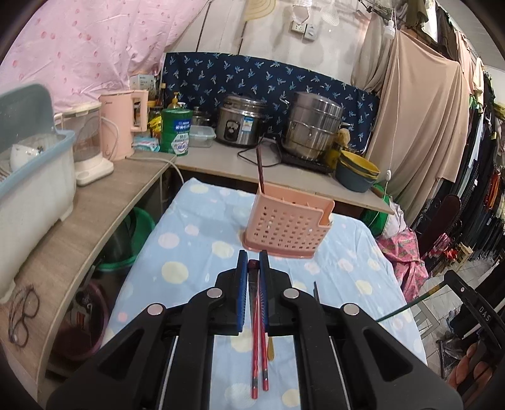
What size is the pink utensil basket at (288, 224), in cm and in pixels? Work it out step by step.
Physical size ≈ 16.0 cm
Edge pixels: (280, 256), (297, 190)
Apparent size = √((297 − 280)² + (256 − 190)²) = 68 px
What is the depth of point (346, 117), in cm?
108.6
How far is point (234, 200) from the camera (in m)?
0.59
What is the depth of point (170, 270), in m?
0.34
